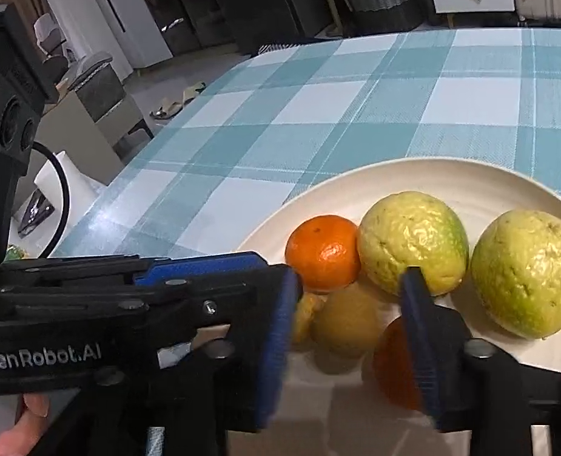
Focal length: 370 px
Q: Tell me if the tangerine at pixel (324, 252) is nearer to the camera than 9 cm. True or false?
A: False
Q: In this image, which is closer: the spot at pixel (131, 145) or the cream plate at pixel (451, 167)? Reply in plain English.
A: In the comparison between the spot at pixel (131, 145) and the cream plate at pixel (451, 167), the closer to the camera is the cream plate at pixel (451, 167).
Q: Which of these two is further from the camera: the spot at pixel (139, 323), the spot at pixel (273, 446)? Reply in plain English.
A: In this photo, of the spot at pixel (139, 323) and the spot at pixel (273, 446), the more distant one is the spot at pixel (273, 446).
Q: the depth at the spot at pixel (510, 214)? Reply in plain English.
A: From the viewpoint of this photo, the spot at pixel (510, 214) is 12.8 cm away.
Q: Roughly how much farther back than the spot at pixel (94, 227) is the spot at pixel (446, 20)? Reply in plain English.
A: Measured from the camera, the spot at pixel (446, 20) sits behind the spot at pixel (94, 227) by 98.5 cm.
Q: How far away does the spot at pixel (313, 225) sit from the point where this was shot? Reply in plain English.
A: Looking through the camera, the spot at pixel (313, 225) is about 18.7 cm away.
